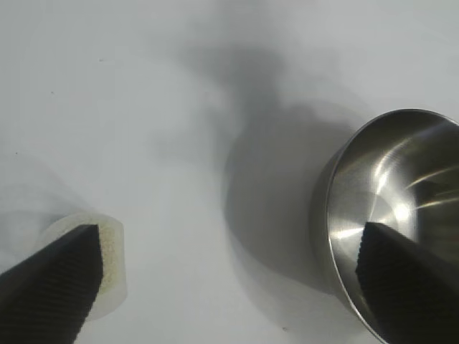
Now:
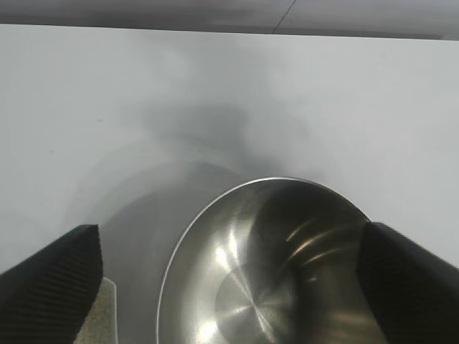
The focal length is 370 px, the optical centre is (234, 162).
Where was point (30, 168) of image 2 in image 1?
[30, 109]
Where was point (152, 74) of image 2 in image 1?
[154, 10]
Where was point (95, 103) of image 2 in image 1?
[95, 41]
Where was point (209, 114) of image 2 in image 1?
[216, 55]
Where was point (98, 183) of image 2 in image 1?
[101, 125]
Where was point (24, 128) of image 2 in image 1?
[21, 67]
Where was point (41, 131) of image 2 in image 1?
[40, 70]
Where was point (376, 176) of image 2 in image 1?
hidden
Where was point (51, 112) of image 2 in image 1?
[49, 50]
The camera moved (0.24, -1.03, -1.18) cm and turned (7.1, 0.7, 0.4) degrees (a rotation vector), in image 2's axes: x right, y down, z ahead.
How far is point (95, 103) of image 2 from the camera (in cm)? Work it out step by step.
Same point in image 1: (95, 41)
Lens distortion: small
With the camera's turn undone = (95, 41) rotated by (-7.1, -0.7, -0.4) degrees = (94, 91)
Disparity in y = 91 - 103 = -12 px
Pixels from centre = 91 - 162 = -71 px
Depth = (focal length * move down - pixels from centre * move ahead) / disparity = (370 * (-1.03) - (-71) * (-1.18)) / (-12) = (-381.1 - 83.78) / (-12) = -464.88 / (-12) = 38.7 cm
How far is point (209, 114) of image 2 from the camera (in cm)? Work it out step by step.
Same point in image 1: (216, 55)
Lens distortion: small
With the camera's turn undone = (216, 55) rotated by (-7.1, -0.7, -0.4) degrees = (211, 103)
Disparity in y = 103 - 114 = -11 px
Pixels from centre = 103 - 162 = -59 px
Depth = (focal length * move down - pixels from centre * move ahead) / disparity = (370 * (-1.03) - (-59) * (-1.18)) / (-11) = (-381.1 - 69.62) / (-11) = -450.72 / (-11) = 41.0 cm
